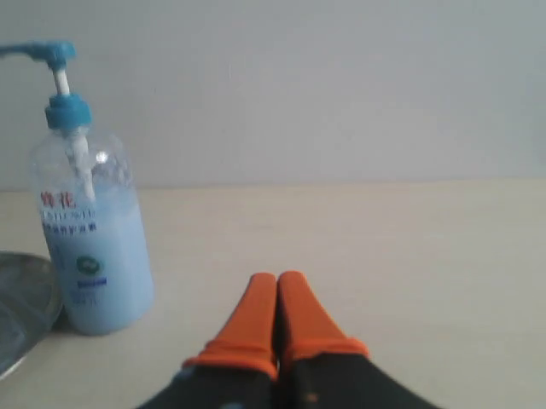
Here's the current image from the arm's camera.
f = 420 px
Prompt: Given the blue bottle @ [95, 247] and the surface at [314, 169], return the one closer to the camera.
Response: The blue bottle @ [95, 247]

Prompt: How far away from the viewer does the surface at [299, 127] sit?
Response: 678 mm

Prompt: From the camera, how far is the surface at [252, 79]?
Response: 644 mm

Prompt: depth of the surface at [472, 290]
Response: 463 mm

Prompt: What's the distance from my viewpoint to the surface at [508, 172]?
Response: 708 mm

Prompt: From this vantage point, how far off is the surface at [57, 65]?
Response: 339 mm

